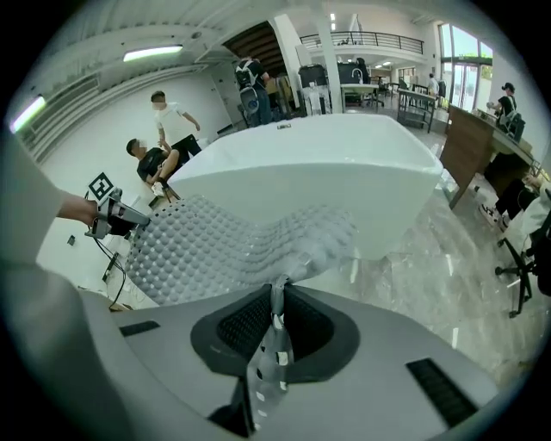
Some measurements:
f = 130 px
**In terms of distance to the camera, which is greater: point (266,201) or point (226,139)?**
point (226,139)

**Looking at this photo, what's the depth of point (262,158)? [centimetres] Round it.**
104

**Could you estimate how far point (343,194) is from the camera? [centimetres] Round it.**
38

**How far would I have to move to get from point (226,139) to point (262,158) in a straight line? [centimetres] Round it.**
43

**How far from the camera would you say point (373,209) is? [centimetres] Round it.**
38

